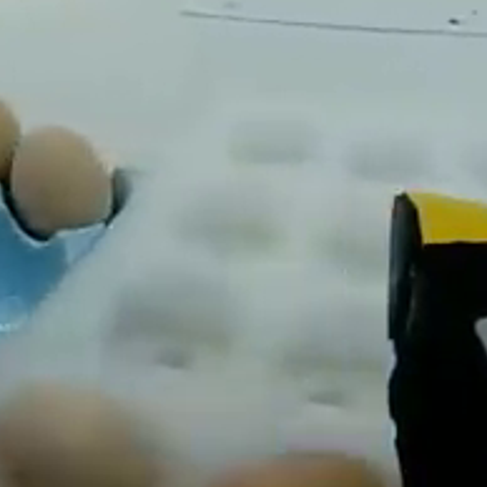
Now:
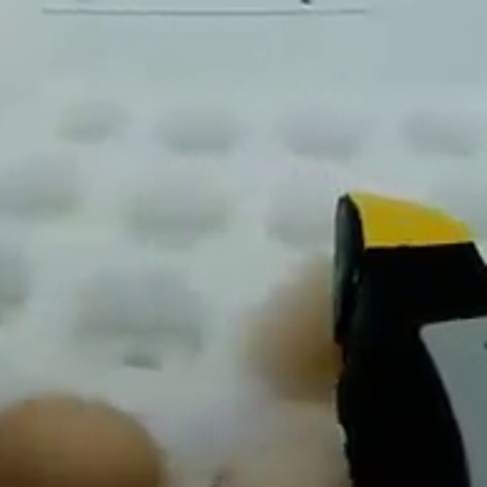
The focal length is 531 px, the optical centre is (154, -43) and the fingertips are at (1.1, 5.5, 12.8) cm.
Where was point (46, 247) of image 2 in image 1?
[239, 277]
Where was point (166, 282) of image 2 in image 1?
[367, 314]
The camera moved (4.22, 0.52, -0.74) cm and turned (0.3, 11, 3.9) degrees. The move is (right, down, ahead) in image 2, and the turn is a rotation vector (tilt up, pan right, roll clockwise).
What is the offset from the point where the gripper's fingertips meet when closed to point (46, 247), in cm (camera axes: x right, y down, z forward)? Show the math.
In image 1: (239, 277)
Lens distortion: too large to triangulate
Estimated depth ≈ 15.5 cm
Right of the camera ≈ -3.6 cm
Down from the camera ≈ 9.6 cm
Offset = (right, down, depth) - fingertips = (-3.6, 9.6, 15.5) - (1.1, 5.5, 12.8) = (-4.7, 4.1, 2.7) cm
Would the fingertips close on that exact spot? no
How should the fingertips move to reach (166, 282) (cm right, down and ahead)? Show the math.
In image 1: (367, 314)
Lens distortion: too large to triangulate
Estimated depth ≈ 13.8 cm
Right of the camera ≈ 0.4 cm
Down from the camera ≈ 9.7 cm
Offset = (right, down, depth) - fingertips = (0.4, 9.7, 13.8) - (1.1, 5.5, 12.8) = (-0.7, 4.2, 1.0) cm
Would the fingertips close on that exact spot? no
